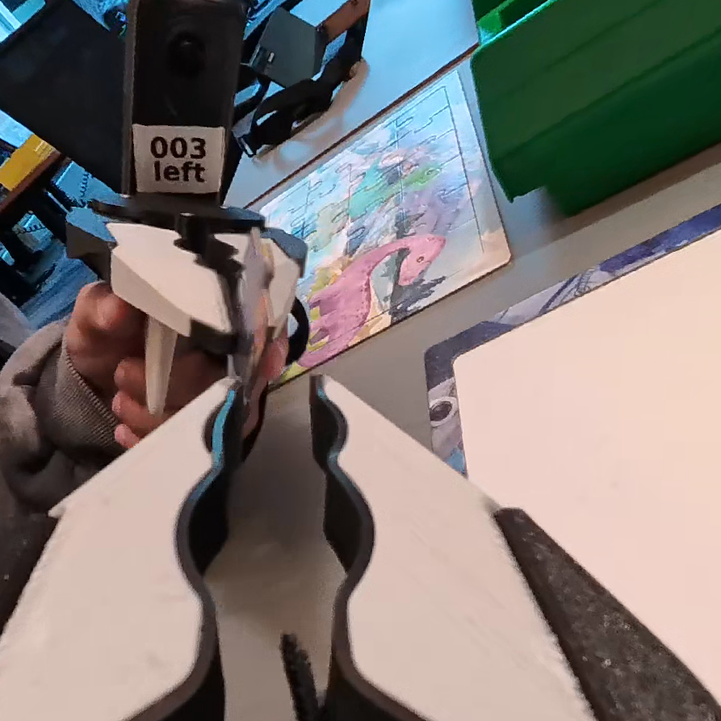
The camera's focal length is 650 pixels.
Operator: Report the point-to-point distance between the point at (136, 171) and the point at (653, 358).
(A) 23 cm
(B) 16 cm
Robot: (A) 23 cm
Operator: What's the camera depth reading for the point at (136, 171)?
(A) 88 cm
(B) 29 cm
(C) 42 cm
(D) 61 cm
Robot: (B) 29 cm
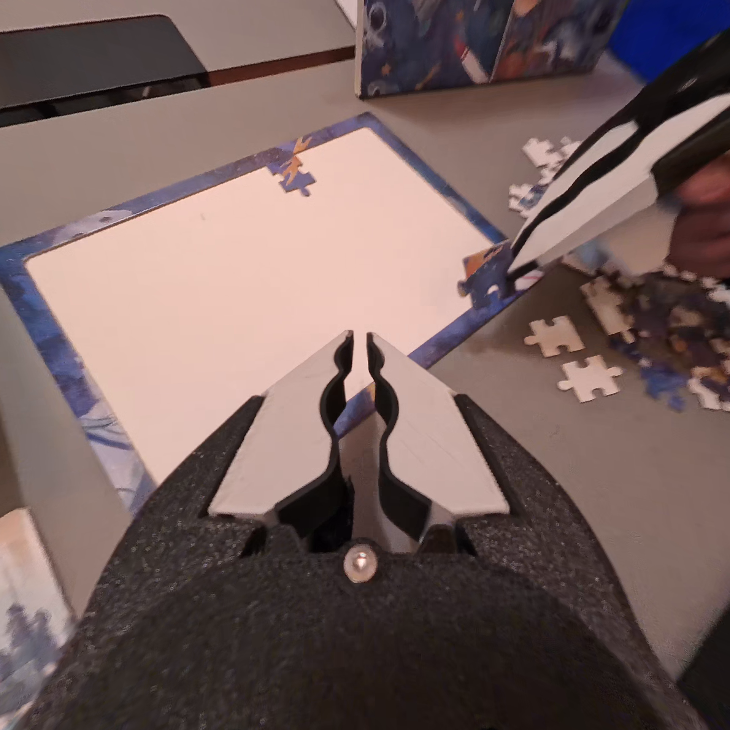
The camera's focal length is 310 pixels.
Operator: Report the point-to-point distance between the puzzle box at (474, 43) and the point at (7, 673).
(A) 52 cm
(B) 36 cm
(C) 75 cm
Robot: (A) 52 cm
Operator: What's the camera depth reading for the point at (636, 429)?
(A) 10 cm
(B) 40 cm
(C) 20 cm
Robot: (C) 20 cm
